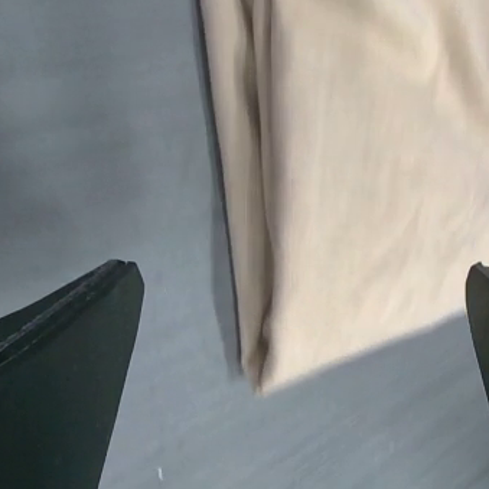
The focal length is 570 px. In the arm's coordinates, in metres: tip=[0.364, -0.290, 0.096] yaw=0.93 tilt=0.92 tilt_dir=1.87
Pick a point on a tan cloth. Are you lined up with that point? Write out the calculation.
Tan cloth: pixel (395, 0)
Where the gripper would land if lowered straight down: (167, 222)
Error right in the image ≈ 0.093 m
Error up in the image ≈ 0.087 m
Image right, in the arm's axes = (cos(yaw), sin(yaw)) = (cos(0.93), sin(0.93)) = (0.598, 0.802)
Image up, in the arm's axes = (-sin(yaw), cos(yaw)) = (-0.802, 0.598)
Move = error right × image right + error up × image up = 0.093 × (0.598, 0.802) + 0.087 × (-0.802, 0.598) = (-0.014, 0.127) m
Target = tip + move = (0.364, -0.290) + (-0.014, 0.127) = (0.350, -0.163) m
Distance to move = √((-0.014)² + 0.127²) = 0.128 m
Lined up (within 0.02 m)? 0.128 ≥ 0.02, so no
